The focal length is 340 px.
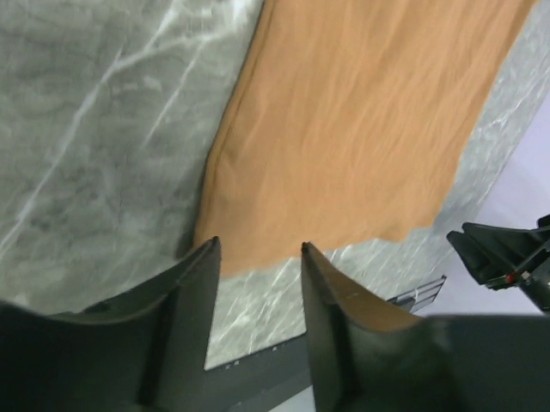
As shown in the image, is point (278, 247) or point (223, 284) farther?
point (278, 247)

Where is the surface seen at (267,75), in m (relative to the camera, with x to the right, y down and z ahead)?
(-0.003, -0.074, 0.189)

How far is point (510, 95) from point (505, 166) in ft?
0.81

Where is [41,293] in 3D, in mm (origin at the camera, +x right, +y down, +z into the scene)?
(-112, 42, 161)

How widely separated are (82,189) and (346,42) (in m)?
0.18

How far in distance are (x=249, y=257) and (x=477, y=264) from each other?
14.57 inches

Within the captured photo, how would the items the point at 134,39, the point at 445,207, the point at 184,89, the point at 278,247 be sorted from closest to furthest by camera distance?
the point at 134,39
the point at 184,89
the point at 278,247
the point at 445,207

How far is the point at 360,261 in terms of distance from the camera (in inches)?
15.77

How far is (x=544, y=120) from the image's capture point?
2.134 feet

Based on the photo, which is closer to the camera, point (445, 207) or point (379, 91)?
point (379, 91)

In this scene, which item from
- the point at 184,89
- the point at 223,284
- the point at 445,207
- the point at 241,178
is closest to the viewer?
the point at 184,89

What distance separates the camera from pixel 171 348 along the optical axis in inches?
2.99

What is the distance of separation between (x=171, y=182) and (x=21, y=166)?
6.6 centimetres

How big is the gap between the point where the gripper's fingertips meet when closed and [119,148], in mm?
79

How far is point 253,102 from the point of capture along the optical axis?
0.626ft

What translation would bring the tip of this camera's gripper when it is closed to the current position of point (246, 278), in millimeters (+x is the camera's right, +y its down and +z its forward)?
(-16, 38, 116)

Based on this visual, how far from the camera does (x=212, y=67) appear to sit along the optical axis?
16.5 centimetres

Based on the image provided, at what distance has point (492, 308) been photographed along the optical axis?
717 millimetres

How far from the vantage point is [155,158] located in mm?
167

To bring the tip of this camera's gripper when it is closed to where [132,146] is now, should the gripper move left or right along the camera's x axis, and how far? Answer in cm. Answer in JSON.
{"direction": "left", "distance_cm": 6.0}

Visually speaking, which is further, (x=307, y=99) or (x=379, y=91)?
(x=379, y=91)

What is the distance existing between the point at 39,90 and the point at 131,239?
0.08 m

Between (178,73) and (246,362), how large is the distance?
27.3 cm

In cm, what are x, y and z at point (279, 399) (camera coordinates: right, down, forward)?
(0.8, 24.4, 42.6)

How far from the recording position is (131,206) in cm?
17.1

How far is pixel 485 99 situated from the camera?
42.6 centimetres

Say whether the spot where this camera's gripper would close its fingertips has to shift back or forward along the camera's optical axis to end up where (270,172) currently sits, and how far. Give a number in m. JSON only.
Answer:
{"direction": "forward", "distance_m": 0.078}
